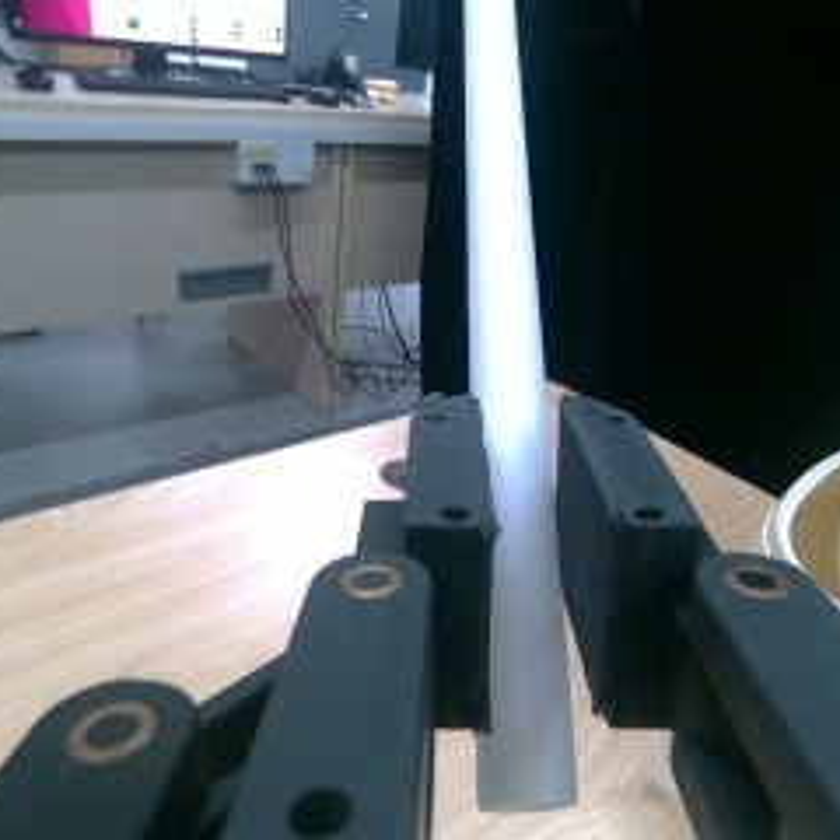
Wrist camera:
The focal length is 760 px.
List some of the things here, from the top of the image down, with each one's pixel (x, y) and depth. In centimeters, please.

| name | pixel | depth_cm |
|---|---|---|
| black computer mouse | [33, 78] | 137.9 |
| black keyboard | [127, 82] | 156.2 |
| white power outlet | [250, 155] | 151.4 |
| white power outlet | [295, 159] | 157.3 |

